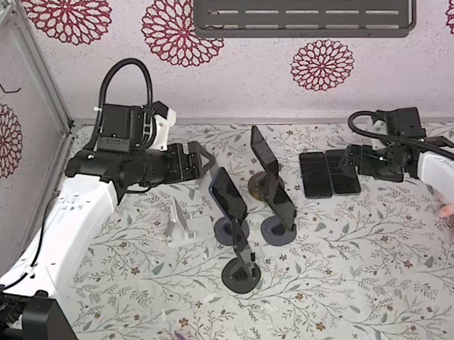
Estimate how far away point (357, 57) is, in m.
1.13
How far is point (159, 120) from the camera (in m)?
0.76
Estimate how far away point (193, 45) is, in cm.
109.5
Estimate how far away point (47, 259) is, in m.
0.47
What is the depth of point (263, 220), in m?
1.03
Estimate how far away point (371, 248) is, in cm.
98.5
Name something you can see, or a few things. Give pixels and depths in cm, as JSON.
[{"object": "teal green phone", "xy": [316, 180], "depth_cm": 110.0}, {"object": "grey stand front", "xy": [239, 275], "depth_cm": 90.3}]
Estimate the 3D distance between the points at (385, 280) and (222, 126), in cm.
60.0
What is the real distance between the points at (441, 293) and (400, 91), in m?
0.57
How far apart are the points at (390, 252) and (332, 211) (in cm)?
16.3
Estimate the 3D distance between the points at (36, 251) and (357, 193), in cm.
79.3
